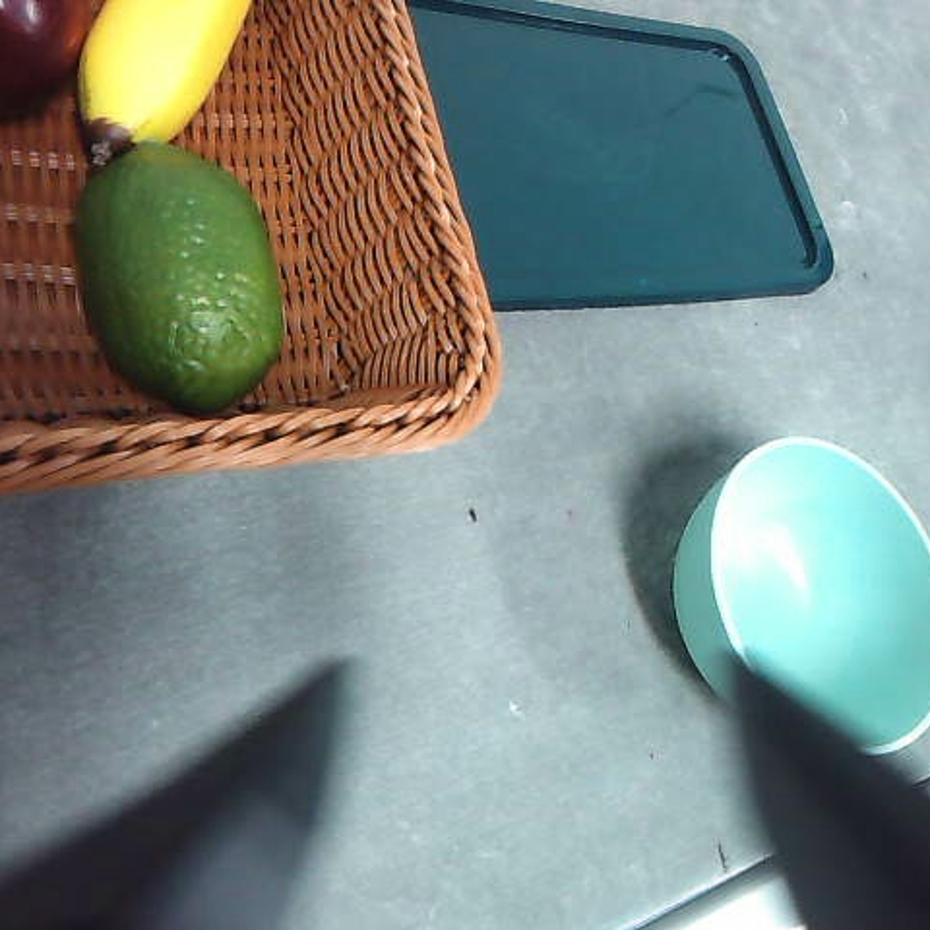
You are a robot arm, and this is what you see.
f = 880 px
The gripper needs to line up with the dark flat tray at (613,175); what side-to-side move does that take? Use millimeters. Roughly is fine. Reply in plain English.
That's 35 mm to the right.

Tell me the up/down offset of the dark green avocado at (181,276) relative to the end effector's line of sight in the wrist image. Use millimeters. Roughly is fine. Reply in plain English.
You need 35 mm up.

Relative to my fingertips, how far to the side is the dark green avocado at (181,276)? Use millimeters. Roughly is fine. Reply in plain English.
It comes to 99 mm to the left.

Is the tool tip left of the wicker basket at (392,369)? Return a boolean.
false

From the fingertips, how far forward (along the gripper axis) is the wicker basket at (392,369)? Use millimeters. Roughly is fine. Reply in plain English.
Something like 189 mm.

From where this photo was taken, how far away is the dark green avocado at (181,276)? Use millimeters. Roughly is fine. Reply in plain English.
Roughly 241 mm from the viewpoint.

